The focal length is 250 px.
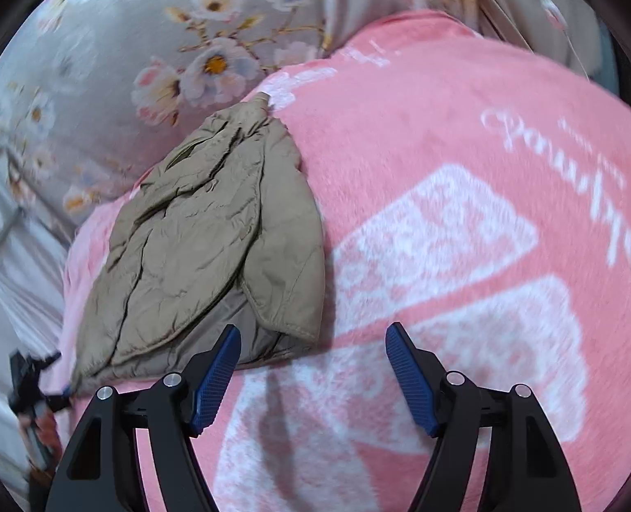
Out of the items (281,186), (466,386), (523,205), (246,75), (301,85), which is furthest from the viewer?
(246,75)

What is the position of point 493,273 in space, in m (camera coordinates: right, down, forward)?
(0.093, 0.009, 0.109)

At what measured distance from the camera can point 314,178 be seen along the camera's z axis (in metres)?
0.227

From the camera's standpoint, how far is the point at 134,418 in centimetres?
5.2

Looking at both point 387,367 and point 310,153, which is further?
point 310,153

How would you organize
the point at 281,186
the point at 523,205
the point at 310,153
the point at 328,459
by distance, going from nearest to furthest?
the point at 328,459 → the point at 523,205 → the point at 281,186 → the point at 310,153

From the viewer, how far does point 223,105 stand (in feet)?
2.064

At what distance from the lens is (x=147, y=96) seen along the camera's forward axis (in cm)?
48.0

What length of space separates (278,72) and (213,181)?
546mm

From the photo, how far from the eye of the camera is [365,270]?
0.149 metres

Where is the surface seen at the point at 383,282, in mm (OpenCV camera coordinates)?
(39, 15, 139)

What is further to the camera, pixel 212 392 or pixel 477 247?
pixel 477 247

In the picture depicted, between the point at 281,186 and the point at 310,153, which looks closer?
the point at 281,186

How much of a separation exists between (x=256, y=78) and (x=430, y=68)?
1.740 feet

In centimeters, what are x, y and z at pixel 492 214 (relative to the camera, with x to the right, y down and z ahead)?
(10.7, -2.6, 12.5)

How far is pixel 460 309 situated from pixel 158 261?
0.847 ft

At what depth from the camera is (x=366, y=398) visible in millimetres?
107

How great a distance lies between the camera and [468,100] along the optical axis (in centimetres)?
19.7

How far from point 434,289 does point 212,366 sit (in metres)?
0.110

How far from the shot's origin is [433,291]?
0.121 metres

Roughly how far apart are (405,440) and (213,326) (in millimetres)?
136

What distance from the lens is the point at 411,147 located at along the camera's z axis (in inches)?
7.52

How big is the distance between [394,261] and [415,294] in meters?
0.025
